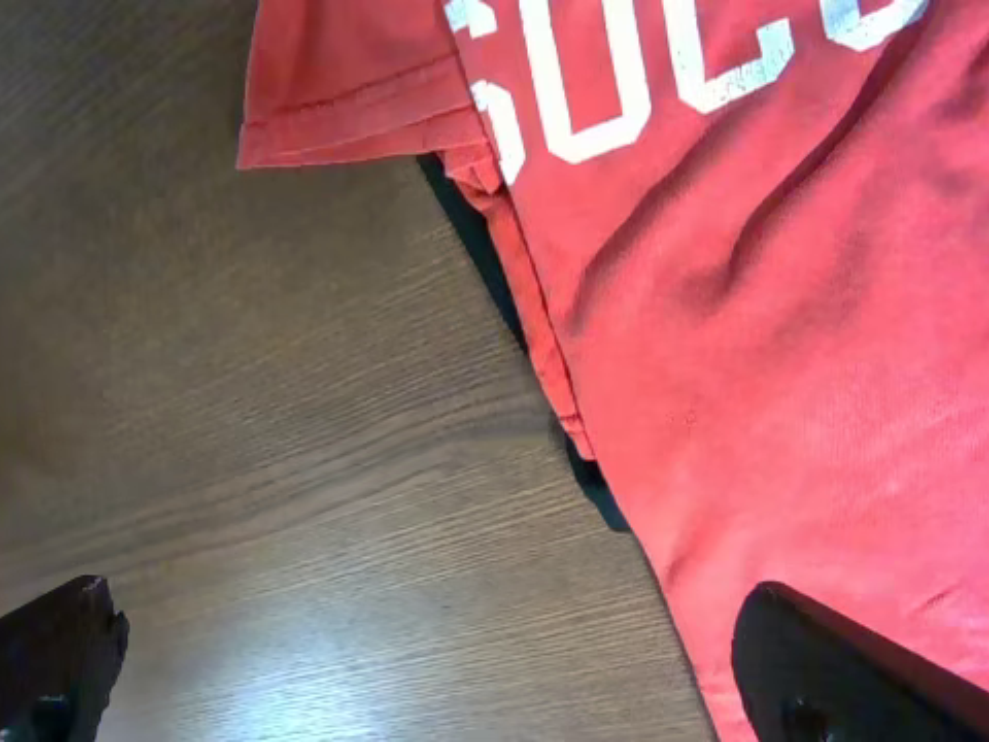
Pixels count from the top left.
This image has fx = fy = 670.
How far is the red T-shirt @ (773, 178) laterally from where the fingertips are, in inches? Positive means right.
3.5
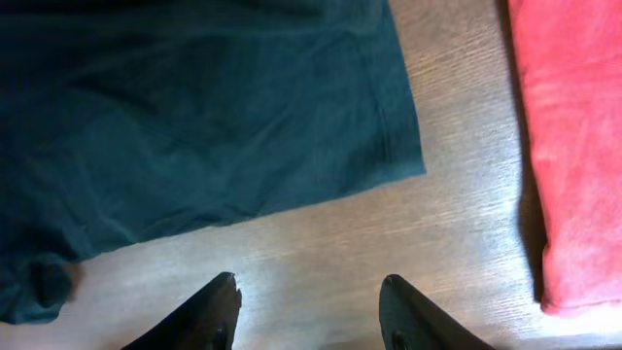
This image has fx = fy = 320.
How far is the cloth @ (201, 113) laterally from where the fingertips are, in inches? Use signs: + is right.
-3.3
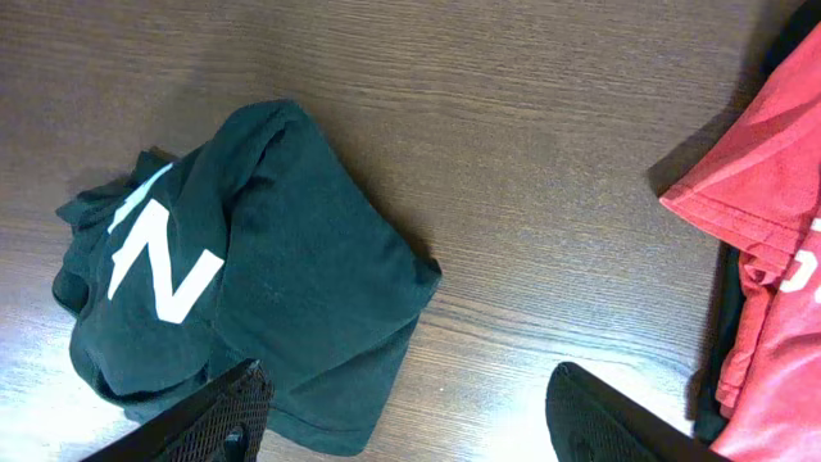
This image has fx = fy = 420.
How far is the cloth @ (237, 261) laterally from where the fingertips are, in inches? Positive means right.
-4.2
